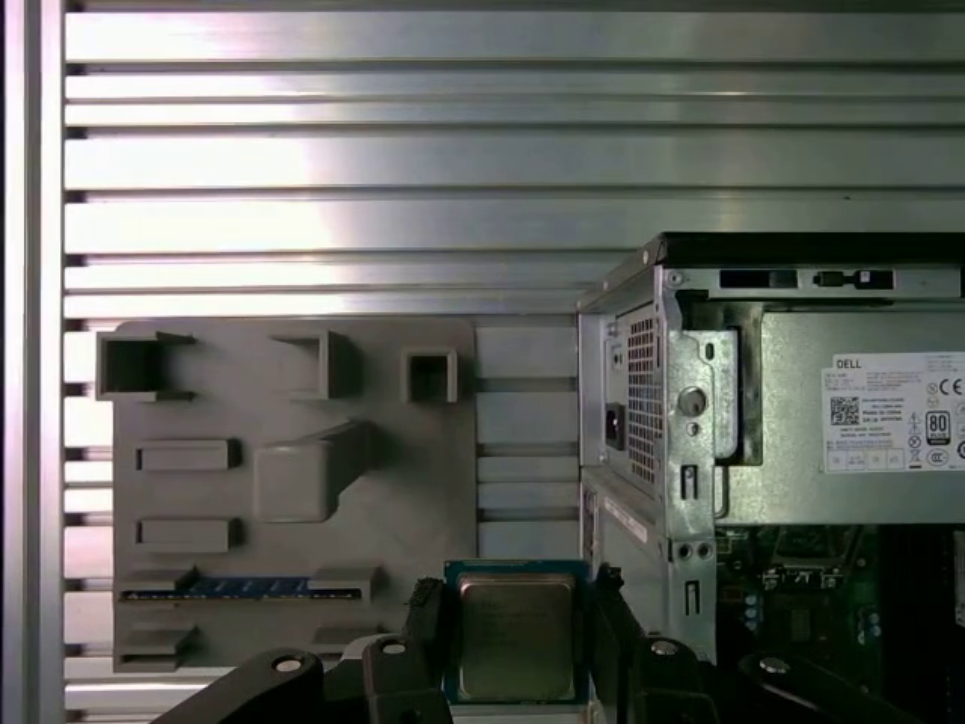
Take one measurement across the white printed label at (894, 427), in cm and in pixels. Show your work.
Actual span ≈ 4.2 cm
Opposite edges: (893, 355), (895, 471)
Span in the image = √((895 - 893)² + (471 - 355)²) = 116 px
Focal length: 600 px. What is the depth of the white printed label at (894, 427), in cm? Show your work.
Depth = focal length × actual span / span in the image = 600 × 4.2 / 116 = 21.7 cm
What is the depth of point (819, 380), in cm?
21.2
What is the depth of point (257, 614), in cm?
35.7
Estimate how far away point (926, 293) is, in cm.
20.4
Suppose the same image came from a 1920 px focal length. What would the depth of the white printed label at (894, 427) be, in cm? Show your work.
Depth = focal length × actual span / span in the image = 1920 × 4.2 / 116 = 69.5 cm
